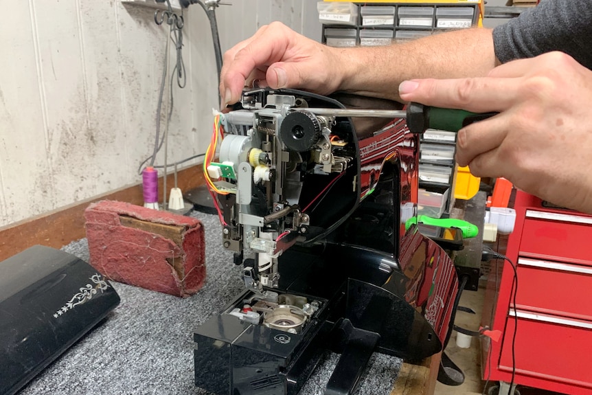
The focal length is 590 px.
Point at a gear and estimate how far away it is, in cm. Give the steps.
Pixel: (300, 131)
Endpoints: (287, 148), (313, 114)
Apparent size = sqrt((313 - 287)^2 + (148 - 114)^2) = 43 px
True size ≈ 4.4 cm
Distance = focal length * true size / apparent size = 590 * 4.4 / 43 = 60.4 cm
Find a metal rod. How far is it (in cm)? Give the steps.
Pixel: (356, 113)
Endpoints: (292, 108), (406, 114)
Apparent size = sqrt((406 - 292)^2 + (114 - 108)^2) = 114 px
True size ≈ 11.4 cm
Distance = focal length * true size / apparent size = 590 * 11.4 / 114 = 59.0 cm
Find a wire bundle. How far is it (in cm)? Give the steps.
Pixel: (209, 160)
Endpoints: (214, 116), (224, 224)
Apparent size = sqrt((224 - 214)^2 + (224 - 116)^2) = 108 px
True size ≈ 11.9 cm
Distance = focal length * true size / apparent size = 590 * 11.9 / 108 = 65.0 cm
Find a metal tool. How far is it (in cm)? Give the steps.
Pixel: (413, 117)
Endpoints: (297, 110), (497, 113)
Apparent size = sqrt((497 - 297)^2 + (113 - 110)^2) = 200 px
True size ≈ 18.8 cm
Distance = focal length * true size / apparent size = 590 * 18.8 / 200 = 55.5 cm
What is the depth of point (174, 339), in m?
0.796
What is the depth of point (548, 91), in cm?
48.2
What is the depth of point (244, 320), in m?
0.687
